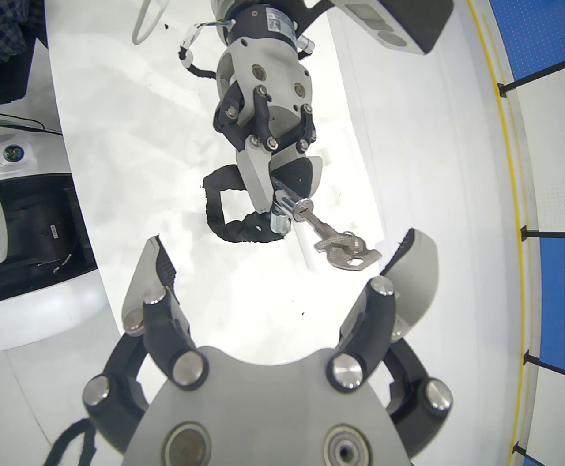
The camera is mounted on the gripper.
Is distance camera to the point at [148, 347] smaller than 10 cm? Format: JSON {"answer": true}
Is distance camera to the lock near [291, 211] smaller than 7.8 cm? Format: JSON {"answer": false}
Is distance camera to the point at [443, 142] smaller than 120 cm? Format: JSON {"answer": false}
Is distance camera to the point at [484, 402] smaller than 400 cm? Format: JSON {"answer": true}
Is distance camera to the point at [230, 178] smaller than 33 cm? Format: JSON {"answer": true}
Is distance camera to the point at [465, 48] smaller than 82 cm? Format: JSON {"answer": false}
